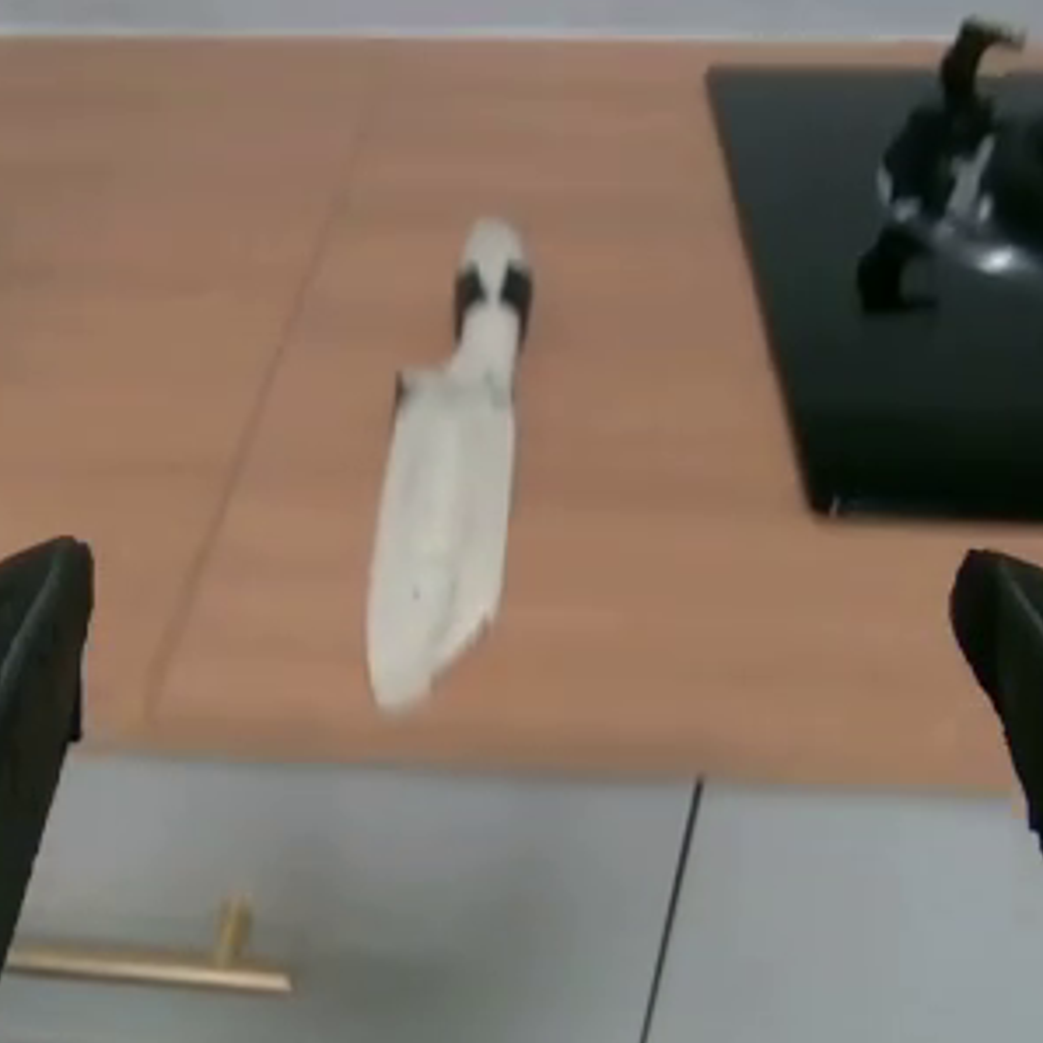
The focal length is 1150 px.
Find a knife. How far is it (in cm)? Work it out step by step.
Position in the image: (453, 453)
Edge pixels: (391, 459), (512, 473)
Apparent span = sqrt((512 - 391)^2 + (473 - 459)^2) = 122 px
Real span ≈ 4.1 cm
Distance from the camera = focal length * real span / apparent span = 1150 * 4.1 / 122 = 38.6 cm
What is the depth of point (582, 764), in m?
0.325
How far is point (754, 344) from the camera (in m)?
0.459
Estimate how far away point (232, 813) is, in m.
0.380
